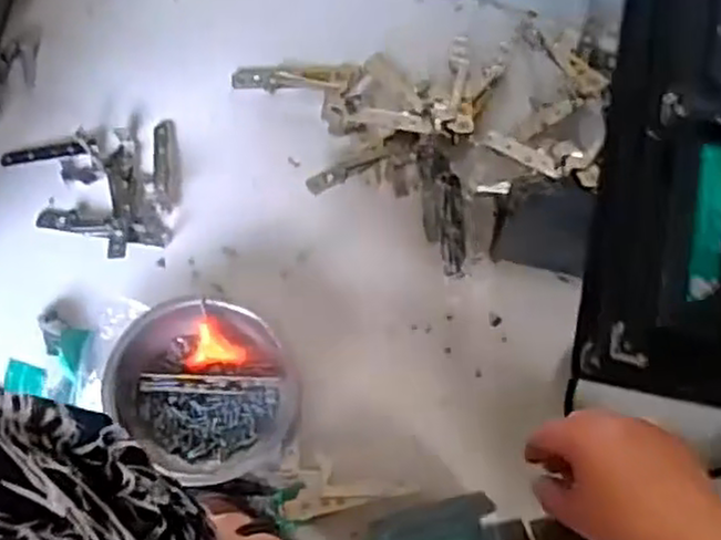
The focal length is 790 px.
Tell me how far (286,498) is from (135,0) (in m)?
0.606

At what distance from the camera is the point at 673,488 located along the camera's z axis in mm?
423

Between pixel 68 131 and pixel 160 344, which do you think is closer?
pixel 160 344

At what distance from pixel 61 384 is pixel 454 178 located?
0.467m

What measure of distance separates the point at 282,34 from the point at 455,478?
543mm

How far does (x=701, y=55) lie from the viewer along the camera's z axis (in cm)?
57.2

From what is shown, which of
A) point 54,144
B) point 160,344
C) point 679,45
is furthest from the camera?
point 54,144

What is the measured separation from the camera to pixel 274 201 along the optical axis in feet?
2.930

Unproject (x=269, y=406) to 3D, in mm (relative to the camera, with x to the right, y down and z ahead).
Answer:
(-92, 138, 802)

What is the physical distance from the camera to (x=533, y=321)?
0.851 metres

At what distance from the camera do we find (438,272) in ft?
2.821

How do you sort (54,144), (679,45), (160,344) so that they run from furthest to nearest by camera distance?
(54,144) > (160,344) > (679,45)

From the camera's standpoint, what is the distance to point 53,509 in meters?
0.374

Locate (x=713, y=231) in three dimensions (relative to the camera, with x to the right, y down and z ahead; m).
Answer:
(0.254, -0.027, 0.570)

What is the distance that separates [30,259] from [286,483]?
363 millimetres

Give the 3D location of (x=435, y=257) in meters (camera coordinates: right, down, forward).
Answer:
(0.082, -0.014, 0.863)

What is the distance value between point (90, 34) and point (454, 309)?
20.94 inches

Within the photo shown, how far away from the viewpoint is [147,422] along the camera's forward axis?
31.02 inches

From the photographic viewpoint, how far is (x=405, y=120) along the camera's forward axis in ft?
2.916

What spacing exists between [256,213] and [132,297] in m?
0.163

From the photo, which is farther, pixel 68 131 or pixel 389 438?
pixel 68 131

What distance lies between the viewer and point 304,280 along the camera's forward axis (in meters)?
0.878
